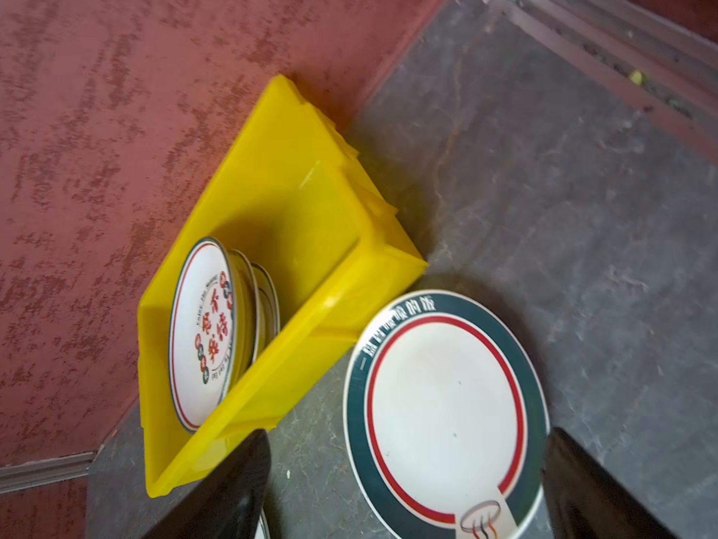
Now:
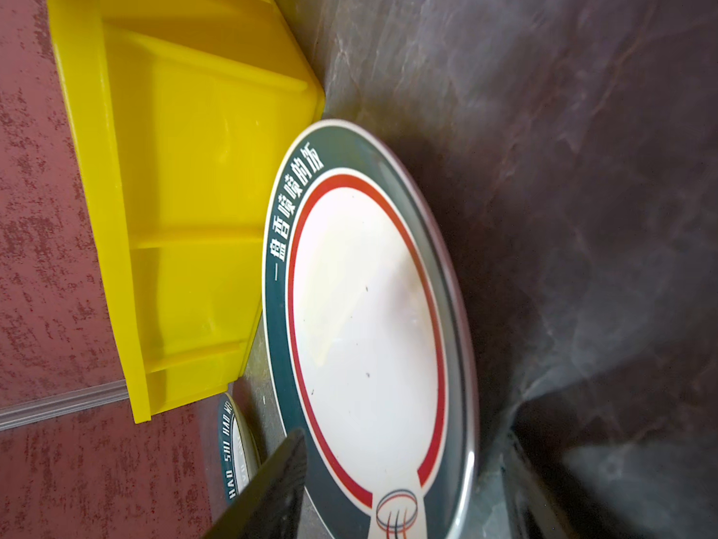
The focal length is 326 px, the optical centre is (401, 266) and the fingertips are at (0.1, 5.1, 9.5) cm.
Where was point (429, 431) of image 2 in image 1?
[509, 459]
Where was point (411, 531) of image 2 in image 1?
[496, 522]
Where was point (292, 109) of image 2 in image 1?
[411, 272]
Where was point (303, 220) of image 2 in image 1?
[401, 333]
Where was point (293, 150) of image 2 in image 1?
[412, 296]
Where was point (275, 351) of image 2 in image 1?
[352, 423]
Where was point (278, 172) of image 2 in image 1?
[391, 303]
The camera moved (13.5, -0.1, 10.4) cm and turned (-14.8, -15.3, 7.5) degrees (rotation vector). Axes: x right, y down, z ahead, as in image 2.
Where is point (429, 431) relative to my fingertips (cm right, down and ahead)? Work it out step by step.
Same point in image 1: (509, 459)
Lens distortion: small
Without the rotation = (509, 459) rotated by (14.8, 15.3, -7.5) degrees = (619, 355)
Shift in x = 619 − 429 = 190 px
Pixels from centre = 619 − 401 = 218 px
Depth = (focal length × move right − pixels from centre × move ahead) / shift = (326 × 13.5 − 218 × 10.4) / 190 = (4401 − 2267.2) / 190 = 2133.8 / 190 = 11.2 cm
Right of the camera ≈ 1.0 cm
Down from the camera ≈ 5.3 cm
From the fingertips = (right, down, depth) − fingertips = (1.0, 5.3, 11.2) − (0.1, 5.1, 9.5) = (0.9, 0.2, 1.7) cm
If I closed now, would that point be between the fingertips? maybe
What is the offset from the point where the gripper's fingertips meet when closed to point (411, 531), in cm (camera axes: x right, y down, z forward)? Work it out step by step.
Same point in image 1: (496, 522)
Lens distortion: small
Without the rotation = (496, 522) rotated by (14.8, 15.3, -7.5) degrees = (605, 410)
Shift in x = 605 − 411 = 194 px
Pixels from centre = 605 − 401 = 204 px
Depth = (focal length × move right − pixels from centre × move ahead) / shift = (326 × 13.5 − 204 × 10.4) / 194 = (4401 − 2121.6) / 194 = 2279.4 / 194 = 11.7 cm
Right of the camera ≈ 0.4 cm
Down from the camera ≈ 8.8 cm
From the fingertips = (right, down, depth) − fingertips = (0.4, 8.8, 11.7) − (0.1, 5.1, 9.5) = (0.3, 3.7, 2.2) cm
If I closed now, would that point be between the fingertips? no
